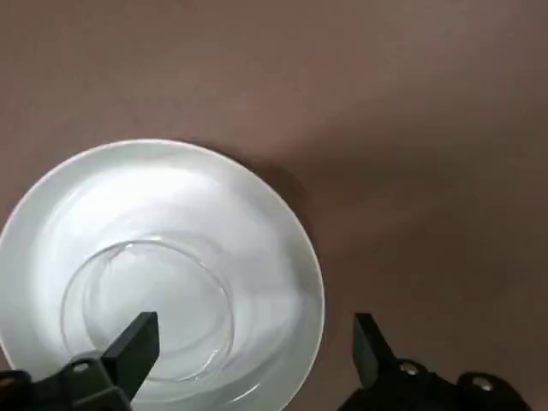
Prompt: Relative to where the hand is now, is the white plate located at (122, 190) left or right?
Response: left

Prompt: Teleop check: in the wrist view, should I jog up or down to line up with the white plate located at (122, 190), and how far?
Response: up 58 mm

Prompt: 41 mm forward along the gripper axis — would that still leave it short of the white plate located at (122, 190)? Answer yes or no.
Response: no

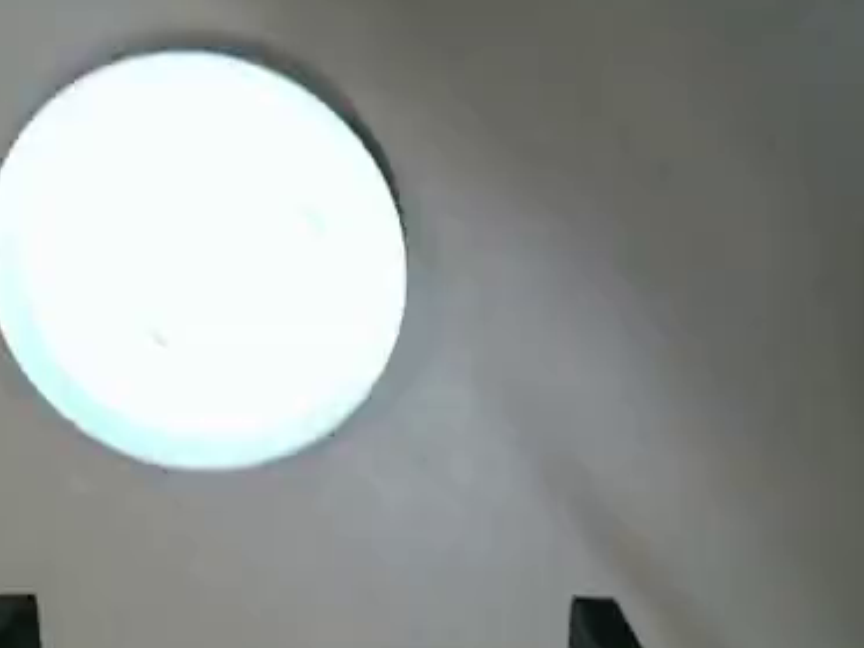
Prompt: Relative to where the hand is now, is the white round disc located at (196, 235) left or right?
Response: left

Prompt: Teleop check: in the wrist view, should I jog up or down to line up with the white round disc located at (196, 235), and how far?
Response: up 56 mm

Prompt: 430 mm forward along the gripper axis — would that still leave it short of the white round disc located at (196, 235)? Answer yes or no.
Response: no

